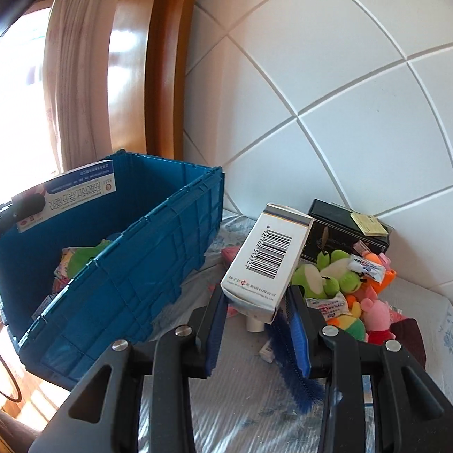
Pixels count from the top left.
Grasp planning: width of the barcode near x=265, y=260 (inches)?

Probably around 0.6 in.

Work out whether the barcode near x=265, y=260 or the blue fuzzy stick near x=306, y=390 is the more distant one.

The blue fuzzy stick sits farther back.

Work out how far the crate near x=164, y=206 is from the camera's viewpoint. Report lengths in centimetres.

The camera is 36.6 cm from the crate near x=164, y=206.

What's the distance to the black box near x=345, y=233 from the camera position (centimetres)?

Roughly 62.0 cm from the viewpoint.

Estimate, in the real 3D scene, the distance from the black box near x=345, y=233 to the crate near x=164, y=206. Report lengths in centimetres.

I'd say 51.2 cm.

